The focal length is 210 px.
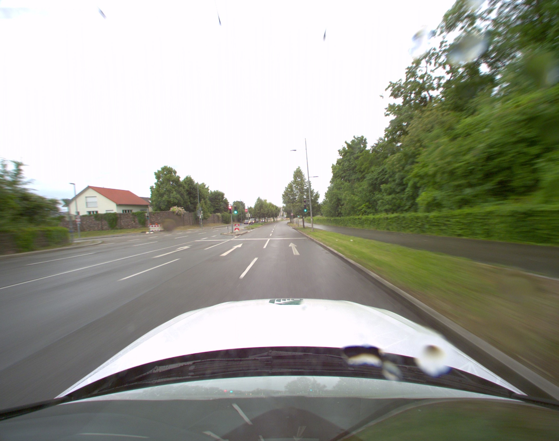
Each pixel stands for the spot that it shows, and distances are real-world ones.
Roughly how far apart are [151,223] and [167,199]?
1104 cm

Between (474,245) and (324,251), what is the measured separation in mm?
5043

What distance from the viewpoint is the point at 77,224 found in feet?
115

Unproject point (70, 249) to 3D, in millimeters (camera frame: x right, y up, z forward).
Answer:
(-12796, -1801, 12552)

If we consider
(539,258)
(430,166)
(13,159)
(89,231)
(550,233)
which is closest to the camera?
(539,258)

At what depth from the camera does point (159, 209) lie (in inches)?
1800

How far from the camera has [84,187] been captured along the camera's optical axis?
41.9 m

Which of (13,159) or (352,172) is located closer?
(13,159)

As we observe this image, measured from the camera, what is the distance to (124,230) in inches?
1331

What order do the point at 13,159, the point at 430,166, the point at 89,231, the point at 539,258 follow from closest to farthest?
the point at 539,258
the point at 430,166
the point at 13,159
the point at 89,231

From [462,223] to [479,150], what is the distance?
316 cm

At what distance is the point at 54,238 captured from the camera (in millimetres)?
13725

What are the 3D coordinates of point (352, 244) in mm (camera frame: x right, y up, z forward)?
(3257, -1197, 9888)

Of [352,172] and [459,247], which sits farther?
[352,172]

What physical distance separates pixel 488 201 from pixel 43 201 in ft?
81.5

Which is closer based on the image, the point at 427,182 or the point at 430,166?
the point at 430,166

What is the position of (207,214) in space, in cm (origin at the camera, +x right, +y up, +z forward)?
(-1824, 104, 5029)

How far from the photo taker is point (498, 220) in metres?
7.91

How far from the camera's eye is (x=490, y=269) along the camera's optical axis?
160 inches

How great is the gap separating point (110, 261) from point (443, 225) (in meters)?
15.2

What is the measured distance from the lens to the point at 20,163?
14.3 metres

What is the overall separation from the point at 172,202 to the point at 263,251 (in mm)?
43464

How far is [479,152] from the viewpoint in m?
9.00
